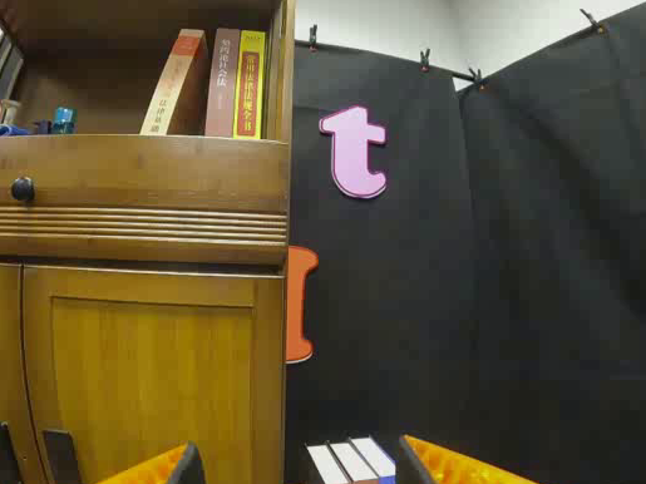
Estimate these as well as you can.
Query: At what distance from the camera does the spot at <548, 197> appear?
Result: About 97.0 centimeters from the camera.
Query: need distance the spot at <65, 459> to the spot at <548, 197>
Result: roughly 119.0 centimeters
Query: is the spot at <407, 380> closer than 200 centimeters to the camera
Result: Yes
